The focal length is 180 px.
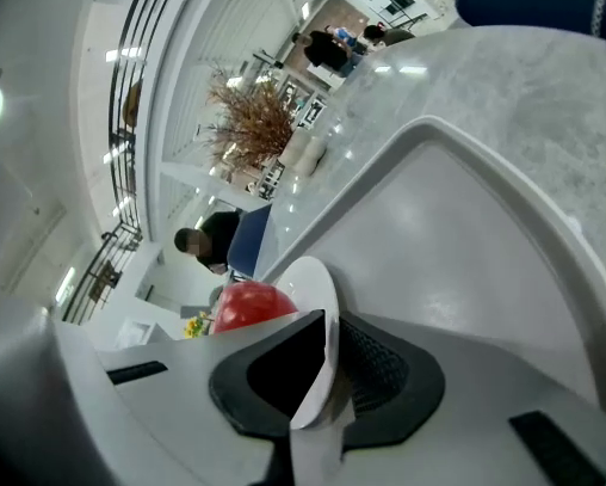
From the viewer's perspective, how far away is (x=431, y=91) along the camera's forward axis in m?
0.12

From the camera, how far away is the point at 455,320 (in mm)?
62

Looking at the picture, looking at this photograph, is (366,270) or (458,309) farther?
(366,270)

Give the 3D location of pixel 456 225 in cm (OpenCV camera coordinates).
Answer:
(7.8, -0.8, 7.2)

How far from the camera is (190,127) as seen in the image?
9.600ft

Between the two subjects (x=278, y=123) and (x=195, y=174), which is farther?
(x=195, y=174)

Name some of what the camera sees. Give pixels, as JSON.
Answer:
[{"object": "plate", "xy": [305, 280]}]

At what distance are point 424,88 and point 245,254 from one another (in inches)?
26.33

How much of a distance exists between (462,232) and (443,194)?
2.7 cm

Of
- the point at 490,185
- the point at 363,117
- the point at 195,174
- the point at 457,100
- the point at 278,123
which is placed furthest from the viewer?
the point at 195,174

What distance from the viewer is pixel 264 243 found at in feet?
1.84

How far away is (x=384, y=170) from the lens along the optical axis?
12.8 cm

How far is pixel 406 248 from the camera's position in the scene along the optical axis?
99mm

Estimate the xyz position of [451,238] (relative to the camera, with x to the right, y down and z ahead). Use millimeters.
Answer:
(75, -1, 74)

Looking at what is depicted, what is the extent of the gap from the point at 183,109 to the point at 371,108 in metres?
3.61

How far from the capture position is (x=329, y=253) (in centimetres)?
17.2

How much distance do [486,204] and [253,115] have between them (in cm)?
36.3

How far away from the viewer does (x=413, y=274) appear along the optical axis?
0.295ft
